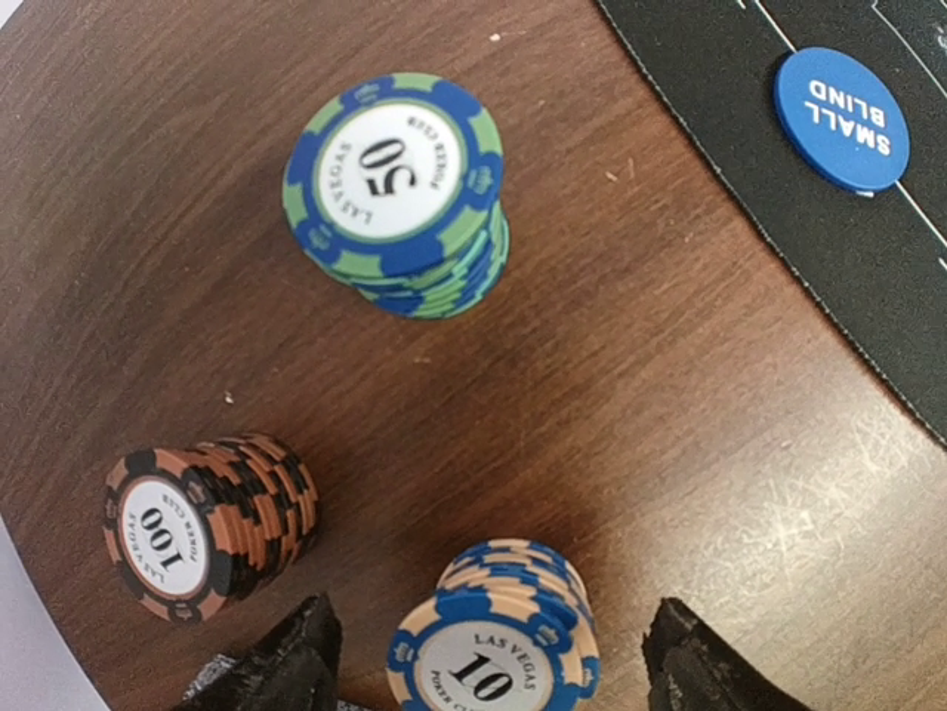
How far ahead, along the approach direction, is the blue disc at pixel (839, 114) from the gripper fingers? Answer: 0.065 metres
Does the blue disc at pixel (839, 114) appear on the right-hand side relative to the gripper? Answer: yep
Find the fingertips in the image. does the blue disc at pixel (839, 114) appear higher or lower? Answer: higher
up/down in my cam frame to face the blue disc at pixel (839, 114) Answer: up
